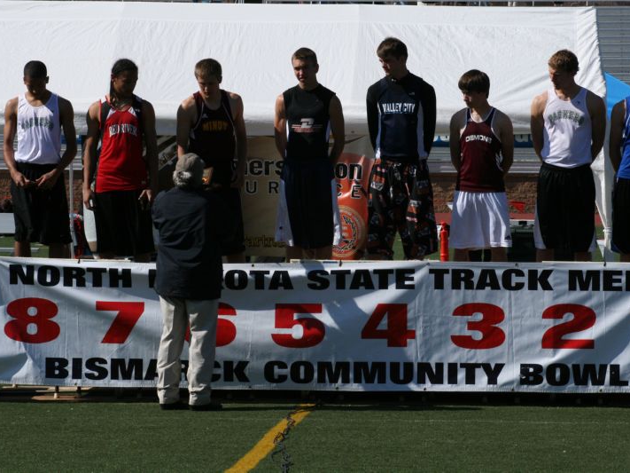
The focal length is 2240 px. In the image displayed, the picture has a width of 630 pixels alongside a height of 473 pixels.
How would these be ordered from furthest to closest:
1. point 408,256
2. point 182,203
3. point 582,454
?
point 408,256 > point 182,203 > point 582,454

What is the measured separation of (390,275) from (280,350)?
899mm

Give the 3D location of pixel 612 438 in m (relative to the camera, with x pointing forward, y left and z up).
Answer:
(12.73, -1.69, -1.15)

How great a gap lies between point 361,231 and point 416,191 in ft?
14.2

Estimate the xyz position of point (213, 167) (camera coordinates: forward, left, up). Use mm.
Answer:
(16771, 762, 517)

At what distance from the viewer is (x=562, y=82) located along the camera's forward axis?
16411 millimetres

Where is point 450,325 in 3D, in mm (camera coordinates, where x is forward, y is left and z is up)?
(15088, -912, -596)

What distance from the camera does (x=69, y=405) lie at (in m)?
14.9

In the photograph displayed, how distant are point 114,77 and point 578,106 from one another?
341 centimetres

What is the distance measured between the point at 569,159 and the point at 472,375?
219cm

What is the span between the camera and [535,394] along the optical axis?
1565cm

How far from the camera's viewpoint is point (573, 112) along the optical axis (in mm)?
16426

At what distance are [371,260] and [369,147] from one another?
450cm

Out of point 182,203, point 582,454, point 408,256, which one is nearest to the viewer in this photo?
point 582,454

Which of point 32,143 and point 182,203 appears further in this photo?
point 32,143

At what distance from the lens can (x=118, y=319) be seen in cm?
1527

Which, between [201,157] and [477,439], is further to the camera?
[201,157]

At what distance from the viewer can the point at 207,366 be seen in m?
14.3

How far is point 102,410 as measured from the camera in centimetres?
1447

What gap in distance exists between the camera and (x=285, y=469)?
11.0m

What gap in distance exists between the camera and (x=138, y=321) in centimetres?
1526

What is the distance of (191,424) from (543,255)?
436 centimetres

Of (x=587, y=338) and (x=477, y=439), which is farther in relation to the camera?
(x=587, y=338)
